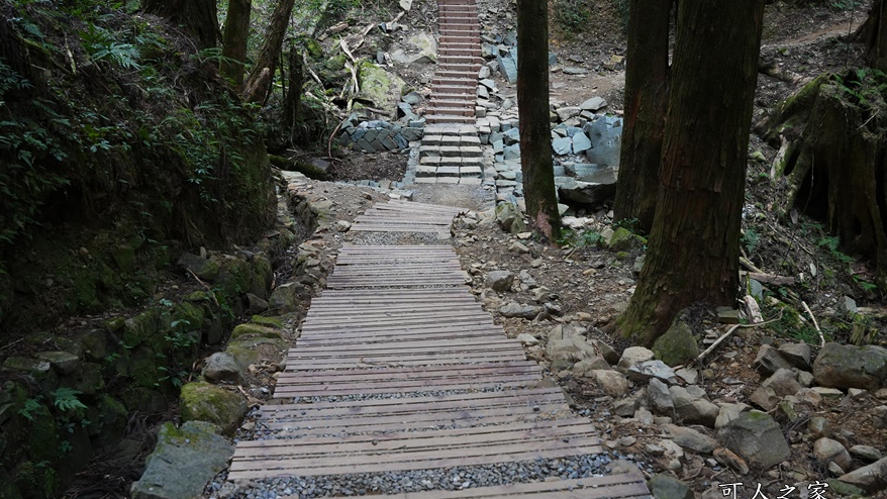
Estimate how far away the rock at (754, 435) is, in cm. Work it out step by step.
Edge pixels: (740, 412), (784, 461)
True size ≈ 28.1 cm
Size in pixels = √((784 − 740)² + (461 − 412)²) = 66 px
Focal length ≈ 650 px
Depth = focal length × true size ÷ size in pixels = 650 × 28.1 ÷ 66 = 276.7 cm
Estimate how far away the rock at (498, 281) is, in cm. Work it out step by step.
Edge pixels: (484, 281), (513, 281)
True size ≈ 25.0 cm
Size in pixels = 513 − 484 = 29 px
Depth = focal length × true size ÷ size in pixels = 650 × 25.0 ÷ 29 = 560.3 cm
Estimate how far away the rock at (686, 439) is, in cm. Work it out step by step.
Edge pixels: (661, 426), (713, 451)
True size ≈ 25.3 cm
Size in pixels = √((713 − 661)² + (451 − 426)²) = 58 px
Depth = focal length × true size ÷ size in pixels = 650 × 25.3 ÷ 58 = 283.5 cm
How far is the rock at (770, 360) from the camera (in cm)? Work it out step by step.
Edge pixels: (762, 344), (784, 368)
True size ≈ 16.3 cm
Size in pixels = √((784 − 762)² + (368 − 344)²) = 33 px
Depth = focal length × true size ÷ size in pixels = 650 × 16.3 ÷ 33 = 321.1 cm
